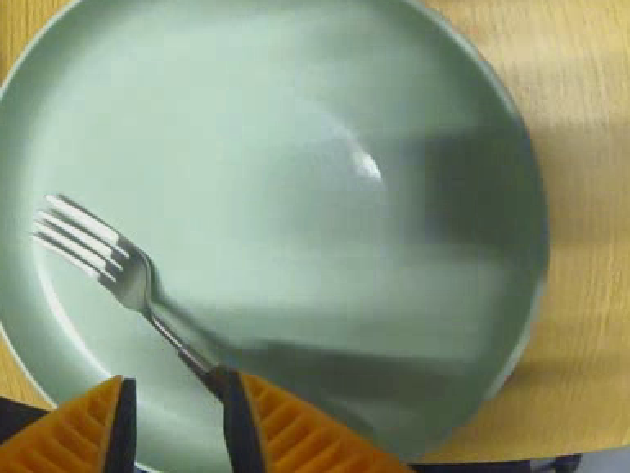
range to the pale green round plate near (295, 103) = 0.17 meters.
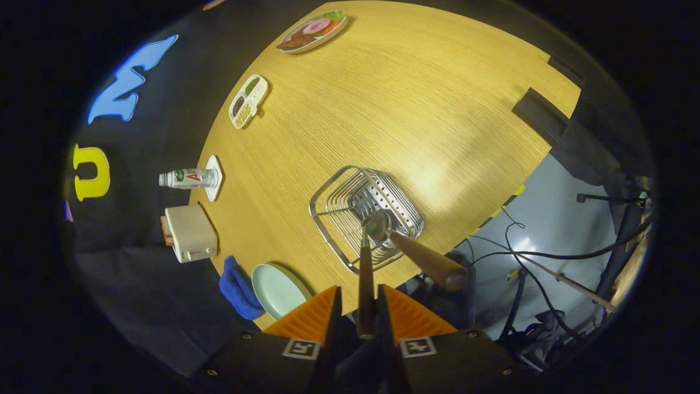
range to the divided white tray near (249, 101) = 0.45 meters.
